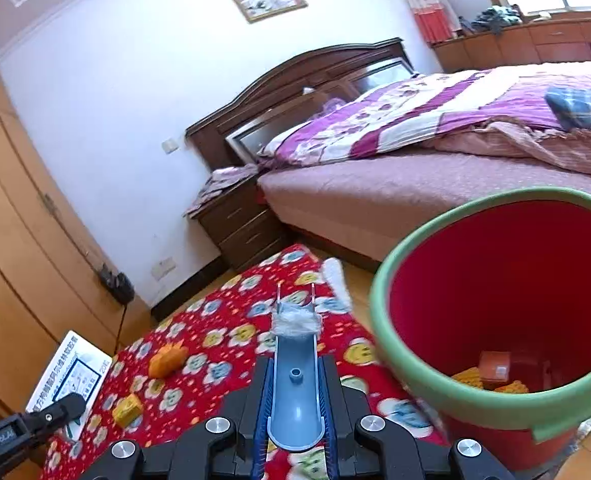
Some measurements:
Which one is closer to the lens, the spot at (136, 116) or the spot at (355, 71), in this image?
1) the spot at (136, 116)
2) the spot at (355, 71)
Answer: 1
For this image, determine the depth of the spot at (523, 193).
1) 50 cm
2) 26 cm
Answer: 2
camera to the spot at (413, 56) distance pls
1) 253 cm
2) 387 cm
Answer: 1
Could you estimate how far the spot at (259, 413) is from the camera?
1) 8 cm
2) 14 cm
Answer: 1
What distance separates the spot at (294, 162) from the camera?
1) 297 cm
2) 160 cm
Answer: 2
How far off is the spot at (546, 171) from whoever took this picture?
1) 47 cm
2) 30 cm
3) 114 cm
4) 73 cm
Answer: 1
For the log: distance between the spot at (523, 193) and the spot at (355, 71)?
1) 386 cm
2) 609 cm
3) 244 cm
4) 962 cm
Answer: 3
